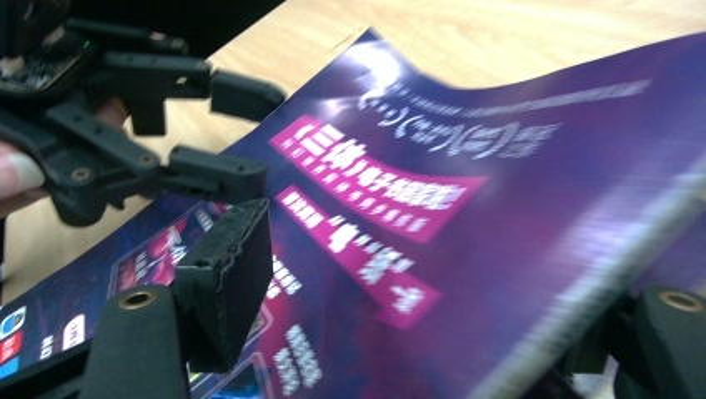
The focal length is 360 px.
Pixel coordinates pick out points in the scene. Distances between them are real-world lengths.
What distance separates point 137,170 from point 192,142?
162 millimetres

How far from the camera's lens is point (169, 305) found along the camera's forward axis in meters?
0.063

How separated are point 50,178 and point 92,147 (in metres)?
0.018

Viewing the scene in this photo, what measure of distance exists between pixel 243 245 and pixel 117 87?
0.504 ft

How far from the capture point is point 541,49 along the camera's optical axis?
0.206m

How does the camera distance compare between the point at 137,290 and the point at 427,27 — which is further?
the point at 427,27

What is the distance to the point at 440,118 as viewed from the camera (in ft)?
0.536

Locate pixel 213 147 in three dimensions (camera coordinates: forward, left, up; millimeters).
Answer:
(274, 105, 40)

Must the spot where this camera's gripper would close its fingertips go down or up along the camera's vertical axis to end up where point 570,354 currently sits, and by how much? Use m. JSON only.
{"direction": "down", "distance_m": 0.022}

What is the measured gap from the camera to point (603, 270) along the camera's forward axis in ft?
0.215

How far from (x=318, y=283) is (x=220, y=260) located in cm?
6.8

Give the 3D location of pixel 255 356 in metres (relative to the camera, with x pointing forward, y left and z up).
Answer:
(0.124, 0.033, -0.054)

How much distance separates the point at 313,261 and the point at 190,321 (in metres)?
0.074

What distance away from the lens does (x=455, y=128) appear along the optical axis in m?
0.155

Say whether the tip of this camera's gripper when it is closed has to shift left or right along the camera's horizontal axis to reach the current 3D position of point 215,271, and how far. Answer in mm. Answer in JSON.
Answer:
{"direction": "left", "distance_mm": 34}

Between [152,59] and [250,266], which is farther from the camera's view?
[152,59]

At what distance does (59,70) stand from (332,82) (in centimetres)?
12.4

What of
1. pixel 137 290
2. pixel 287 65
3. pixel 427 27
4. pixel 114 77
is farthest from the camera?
pixel 287 65

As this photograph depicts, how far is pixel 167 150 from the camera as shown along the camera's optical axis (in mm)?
298

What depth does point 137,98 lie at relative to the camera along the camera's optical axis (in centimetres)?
18.8

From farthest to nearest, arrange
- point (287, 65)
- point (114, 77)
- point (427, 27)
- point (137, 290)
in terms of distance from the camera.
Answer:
point (287, 65) > point (427, 27) > point (114, 77) > point (137, 290)

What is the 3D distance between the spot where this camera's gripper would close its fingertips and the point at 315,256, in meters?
0.039

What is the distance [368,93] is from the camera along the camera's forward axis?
18.7cm

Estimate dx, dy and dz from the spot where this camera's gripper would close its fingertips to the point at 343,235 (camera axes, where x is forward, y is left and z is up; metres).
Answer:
(0.029, 0.012, -0.007)

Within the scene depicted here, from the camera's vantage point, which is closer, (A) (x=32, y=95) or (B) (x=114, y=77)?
(A) (x=32, y=95)

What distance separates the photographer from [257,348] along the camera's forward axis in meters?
0.126

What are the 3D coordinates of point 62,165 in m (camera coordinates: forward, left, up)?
(0.133, 0.107, 0.013)
